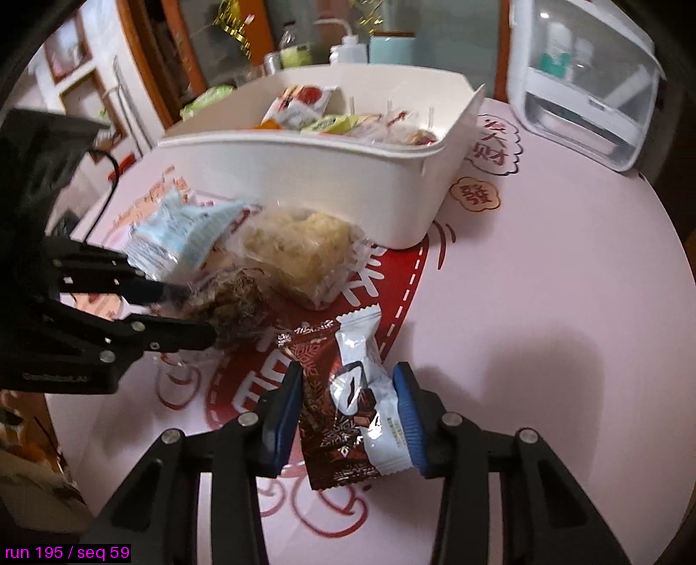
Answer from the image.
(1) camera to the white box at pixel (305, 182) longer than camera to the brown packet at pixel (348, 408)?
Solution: yes
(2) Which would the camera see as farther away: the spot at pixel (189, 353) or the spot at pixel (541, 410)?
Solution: the spot at pixel (189, 353)
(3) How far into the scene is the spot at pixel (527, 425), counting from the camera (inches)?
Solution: 4.5 inches from the camera.
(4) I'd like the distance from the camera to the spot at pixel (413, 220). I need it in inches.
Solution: About 6.0 inches from the camera.
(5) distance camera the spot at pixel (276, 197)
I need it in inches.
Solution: Depth: 7.7 inches.
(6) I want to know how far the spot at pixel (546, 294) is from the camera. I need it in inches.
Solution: Approximately 6.0 inches.
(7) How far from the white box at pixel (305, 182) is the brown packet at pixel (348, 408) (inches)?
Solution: I get 5.4 inches.
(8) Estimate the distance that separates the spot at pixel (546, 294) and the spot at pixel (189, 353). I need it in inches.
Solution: I'd say 10.2 inches.
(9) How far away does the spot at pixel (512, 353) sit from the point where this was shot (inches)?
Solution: The spot at pixel (512, 353) sits about 5.4 inches away.
